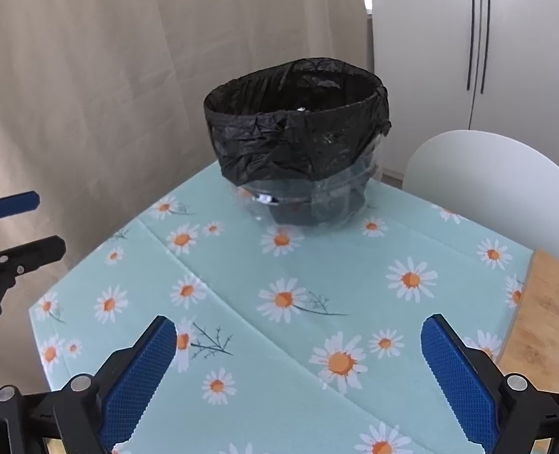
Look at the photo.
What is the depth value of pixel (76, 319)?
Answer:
I'd estimate 38 centimetres.
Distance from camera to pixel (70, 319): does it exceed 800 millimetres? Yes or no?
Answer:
No.
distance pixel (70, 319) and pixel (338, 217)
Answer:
~44 centimetres
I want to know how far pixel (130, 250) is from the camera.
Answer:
Estimated at 47 centimetres.
